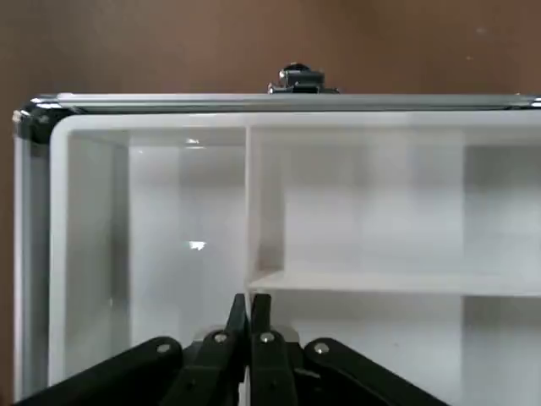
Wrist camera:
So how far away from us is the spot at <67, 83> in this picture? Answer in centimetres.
The depth is 25.7 centimetres.
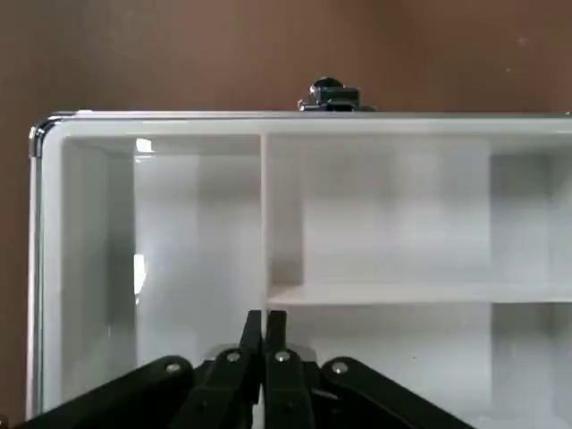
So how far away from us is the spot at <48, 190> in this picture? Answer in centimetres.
The depth is 13.2 centimetres.
